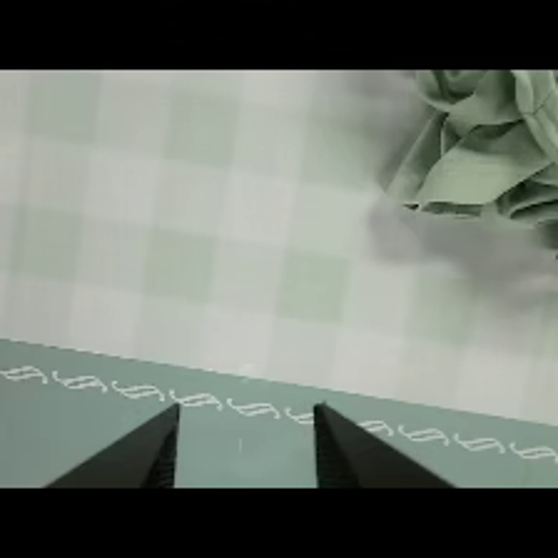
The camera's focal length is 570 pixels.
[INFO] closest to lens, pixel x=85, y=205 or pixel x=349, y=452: pixel x=349, y=452
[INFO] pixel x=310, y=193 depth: 0.33 m
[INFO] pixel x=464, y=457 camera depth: 0.36 m
